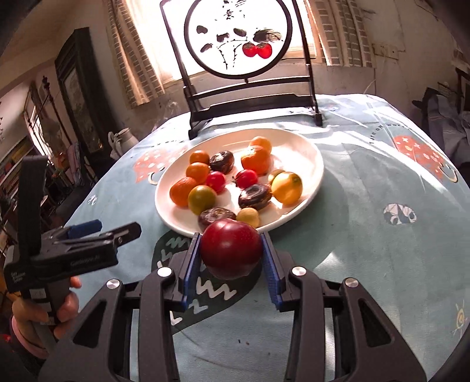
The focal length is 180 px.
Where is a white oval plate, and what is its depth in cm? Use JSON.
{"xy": [305, 147], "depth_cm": 26.8}
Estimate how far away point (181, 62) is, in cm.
40.1
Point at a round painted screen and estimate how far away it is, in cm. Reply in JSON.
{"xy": [237, 38], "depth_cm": 33.5}
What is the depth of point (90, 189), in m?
1.541
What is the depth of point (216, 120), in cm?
53.9
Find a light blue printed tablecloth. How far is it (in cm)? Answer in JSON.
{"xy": [382, 250], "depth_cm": 13.2}
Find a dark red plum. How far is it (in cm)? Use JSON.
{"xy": [231, 250], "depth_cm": 9.8}
